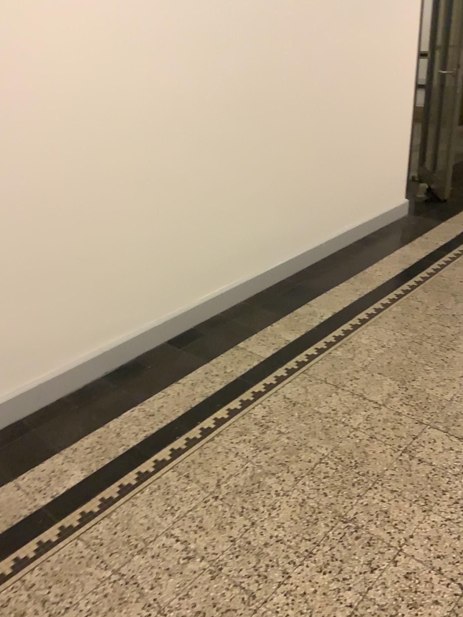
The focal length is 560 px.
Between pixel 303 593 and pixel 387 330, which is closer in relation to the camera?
pixel 303 593

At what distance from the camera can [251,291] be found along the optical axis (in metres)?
3.35

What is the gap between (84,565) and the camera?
5.60 feet

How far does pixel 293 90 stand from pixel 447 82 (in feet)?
6.05

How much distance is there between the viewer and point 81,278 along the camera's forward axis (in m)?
2.47

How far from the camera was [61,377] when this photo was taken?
2.49 meters

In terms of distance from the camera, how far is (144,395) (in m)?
2.48

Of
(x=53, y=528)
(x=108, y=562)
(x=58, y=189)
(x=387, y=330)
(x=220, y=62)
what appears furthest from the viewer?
(x=387, y=330)

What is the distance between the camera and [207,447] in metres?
2.14

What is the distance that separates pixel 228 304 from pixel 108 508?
1536 mm

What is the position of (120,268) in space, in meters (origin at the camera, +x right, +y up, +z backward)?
(-0.52, 0.19, -2.61)

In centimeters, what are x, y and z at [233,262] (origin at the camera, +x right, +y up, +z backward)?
(1, 26, -319)

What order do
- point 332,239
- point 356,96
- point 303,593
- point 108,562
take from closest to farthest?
point 303,593
point 108,562
point 356,96
point 332,239

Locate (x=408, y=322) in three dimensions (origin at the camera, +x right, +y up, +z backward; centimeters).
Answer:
(94, -8, -296)

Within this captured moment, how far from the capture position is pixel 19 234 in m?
2.19

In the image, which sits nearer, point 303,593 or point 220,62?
point 303,593

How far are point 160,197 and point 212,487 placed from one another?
1.38m

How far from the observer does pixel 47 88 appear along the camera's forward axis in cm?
210

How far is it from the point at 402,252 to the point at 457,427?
1.92m

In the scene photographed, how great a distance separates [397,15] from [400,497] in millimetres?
3218

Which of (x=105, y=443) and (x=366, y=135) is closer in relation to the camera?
(x=105, y=443)

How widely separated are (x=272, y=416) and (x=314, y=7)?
2272 millimetres

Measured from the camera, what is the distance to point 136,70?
7.72ft
